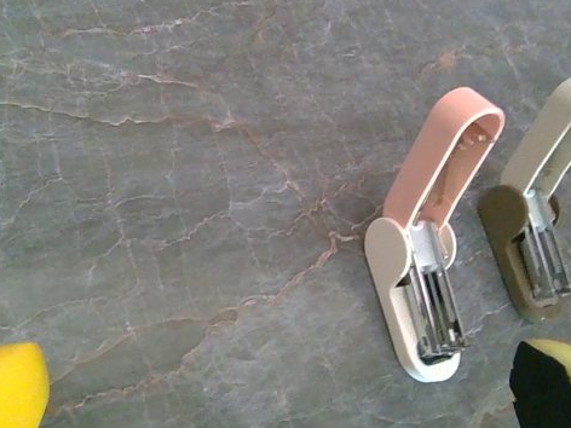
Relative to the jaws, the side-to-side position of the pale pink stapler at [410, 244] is 0.052 m to the right.
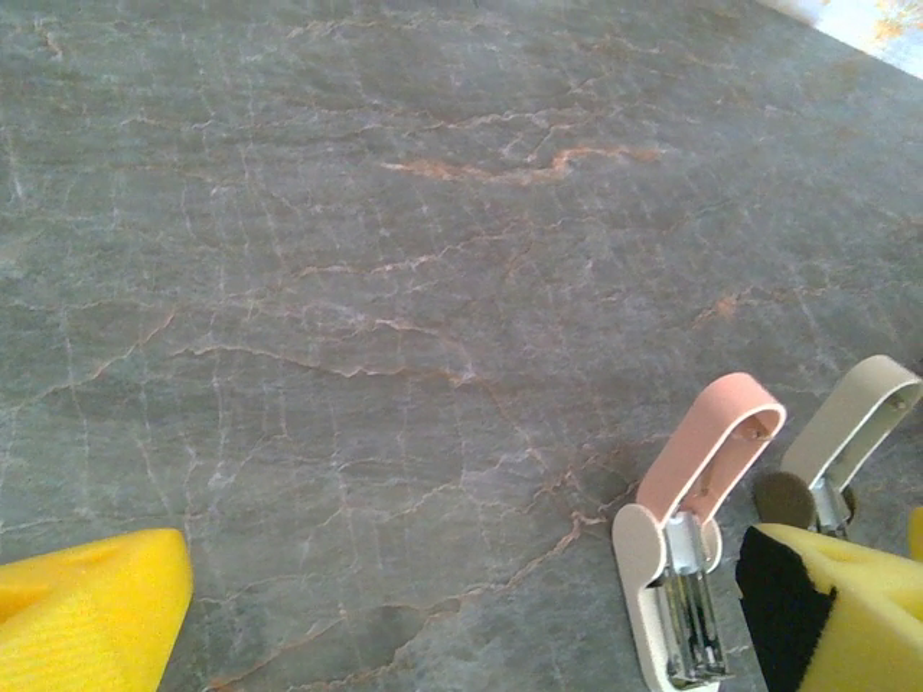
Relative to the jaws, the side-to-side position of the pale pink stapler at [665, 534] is 0.069 m to the right.
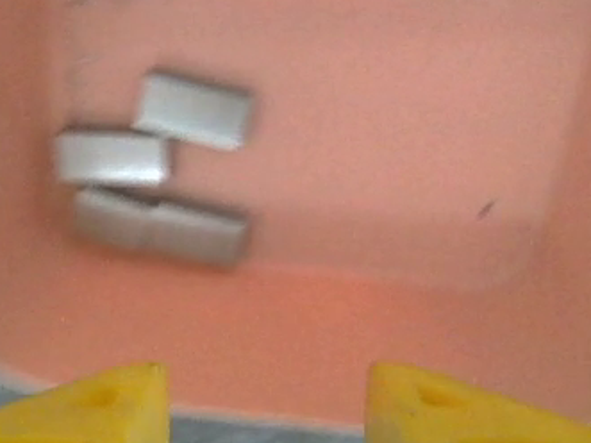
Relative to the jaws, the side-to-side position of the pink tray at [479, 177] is 0.048 m to the right.
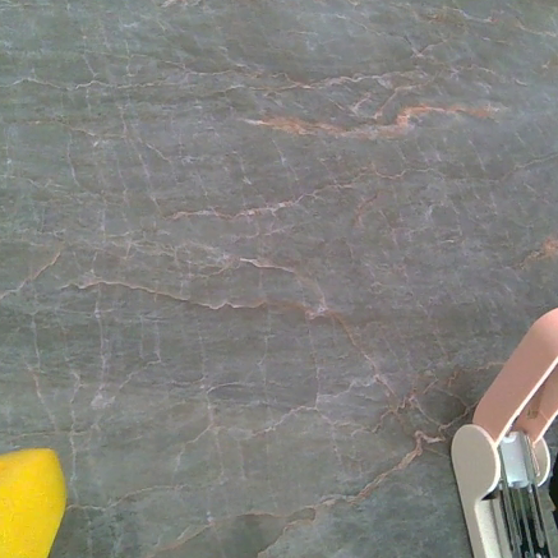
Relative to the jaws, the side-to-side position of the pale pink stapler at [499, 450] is 0.073 m to the right.
